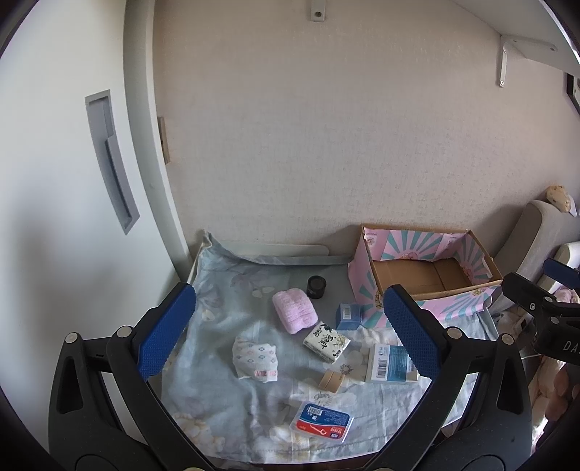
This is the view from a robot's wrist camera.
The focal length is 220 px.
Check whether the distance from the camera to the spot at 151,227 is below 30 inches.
Yep
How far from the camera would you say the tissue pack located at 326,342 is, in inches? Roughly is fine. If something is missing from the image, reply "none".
14
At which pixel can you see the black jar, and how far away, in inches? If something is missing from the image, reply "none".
316,287, 17 inches
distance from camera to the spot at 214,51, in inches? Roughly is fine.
10
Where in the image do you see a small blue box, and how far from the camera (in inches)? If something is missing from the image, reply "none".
348,316, 15 inches
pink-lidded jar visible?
Nope
